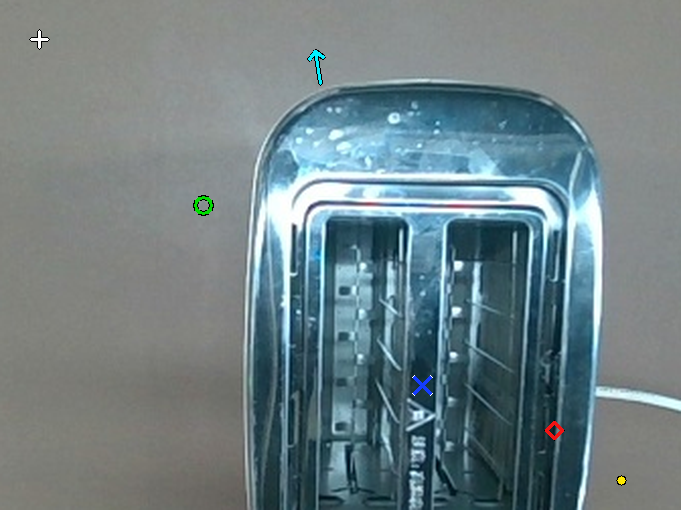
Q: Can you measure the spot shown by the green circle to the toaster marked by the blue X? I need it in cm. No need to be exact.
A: 23 centimetres.
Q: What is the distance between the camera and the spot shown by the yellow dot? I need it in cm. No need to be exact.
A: 53 centimetres.
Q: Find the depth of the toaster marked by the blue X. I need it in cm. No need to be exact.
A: 35 centimetres.
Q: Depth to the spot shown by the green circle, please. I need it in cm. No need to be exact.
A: 52 centimetres.
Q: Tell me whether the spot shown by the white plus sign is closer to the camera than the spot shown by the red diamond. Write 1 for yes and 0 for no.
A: 0
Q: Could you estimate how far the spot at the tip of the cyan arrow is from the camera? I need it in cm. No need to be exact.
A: 52 centimetres.
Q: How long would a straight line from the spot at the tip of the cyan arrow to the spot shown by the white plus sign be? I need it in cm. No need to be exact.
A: 18 centimetres.
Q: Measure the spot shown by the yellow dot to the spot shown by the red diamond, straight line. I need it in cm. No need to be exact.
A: 22 centimetres.
